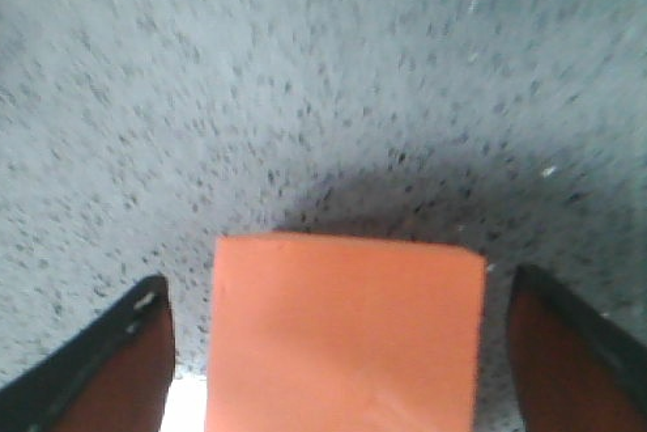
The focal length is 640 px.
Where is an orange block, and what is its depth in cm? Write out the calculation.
Pixel: (344, 351)
Edge pixels: (211, 350), (476, 369)
Span in the image = sqrt((476 - 211)**2 + (369 - 350)**2) = 266 px
Physical span ~ 5.7 cm
Depth = focal length * physical span / span in the image = 640 * 5.7 / 266 = 13.7 cm
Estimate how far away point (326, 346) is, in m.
0.138
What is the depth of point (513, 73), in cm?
20.3
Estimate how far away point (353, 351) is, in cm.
13.8
